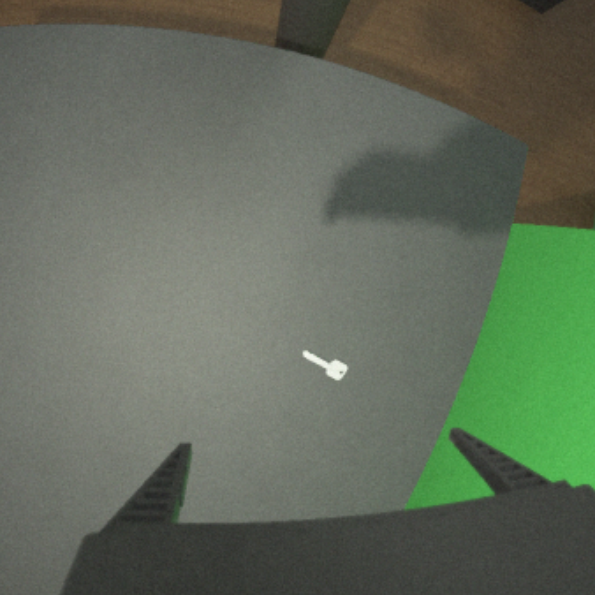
### Checking: how far is the key at <331, 367> from my camera right now?
A. 44.0 cm
B. 20.9 cm
A

### What is the distance between the camera and pixel <171, 365>?
A. 42.4 cm
B. 25.4 cm
C. 70.7 cm
A

### Give the depth of pixel <6, 9> relative to the camera.
A. 178.8 cm
B. 94.6 cm
B

### Distance of pixel <402, 314> from the lens?
A. 62.0 cm
B. 44.2 cm
C. 86.9 cm
B

